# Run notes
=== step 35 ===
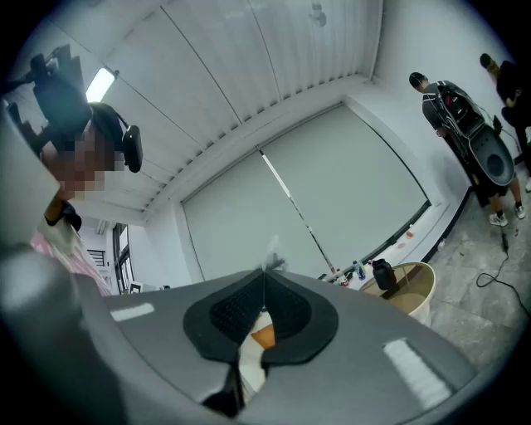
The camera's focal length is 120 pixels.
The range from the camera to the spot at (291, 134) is 1.82 m.
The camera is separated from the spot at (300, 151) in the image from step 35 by 1.71 m.
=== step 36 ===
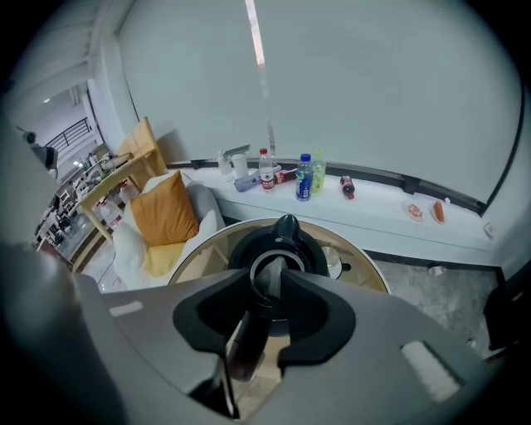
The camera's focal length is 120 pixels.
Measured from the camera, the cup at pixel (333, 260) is 0.24 m away.
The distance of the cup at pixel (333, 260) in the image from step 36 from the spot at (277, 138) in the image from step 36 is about 0.64 m.
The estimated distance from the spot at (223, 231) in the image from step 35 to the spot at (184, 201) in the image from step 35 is 1.14 m.
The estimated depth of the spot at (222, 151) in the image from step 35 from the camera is 1.78 m.
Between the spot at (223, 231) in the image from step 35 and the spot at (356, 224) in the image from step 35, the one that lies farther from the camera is the spot at (223, 231) in the image from step 35.
